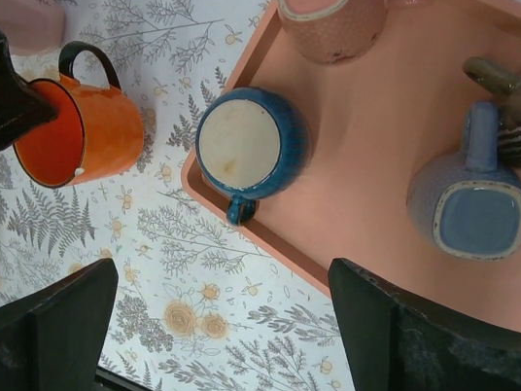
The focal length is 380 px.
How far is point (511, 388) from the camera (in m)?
0.055
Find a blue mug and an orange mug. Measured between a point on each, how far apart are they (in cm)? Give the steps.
Blue mug: pixel (252, 142), depth ~ 26.4 cm
Orange mug: pixel (94, 138), depth ~ 31.0 cm
Difference across the image ~ 12.6 cm
Depth difference = 31.0 - 26.4 = 4.6 cm
Distance = sqrt(difference across the image**2 + depth difference**2) = sqrt(12.6**2 + 4.6**2) = 13.4 cm
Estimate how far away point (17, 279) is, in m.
0.527
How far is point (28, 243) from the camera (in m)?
0.504
